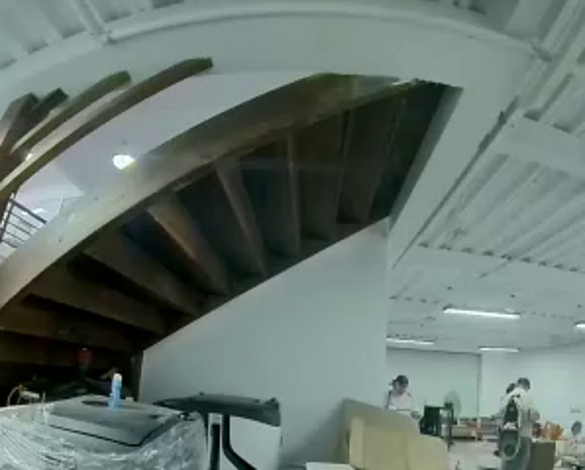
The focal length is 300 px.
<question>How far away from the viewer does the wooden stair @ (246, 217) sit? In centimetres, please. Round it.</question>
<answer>144cm.</answer>
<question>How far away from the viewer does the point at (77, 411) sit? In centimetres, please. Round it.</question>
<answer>63cm.</answer>
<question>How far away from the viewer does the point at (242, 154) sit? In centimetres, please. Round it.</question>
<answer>100cm.</answer>
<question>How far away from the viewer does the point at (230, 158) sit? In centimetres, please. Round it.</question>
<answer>99cm.</answer>
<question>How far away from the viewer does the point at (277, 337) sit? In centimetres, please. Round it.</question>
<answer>191cm.</answer>
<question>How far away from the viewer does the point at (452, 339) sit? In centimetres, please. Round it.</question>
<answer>414cm.</answer>
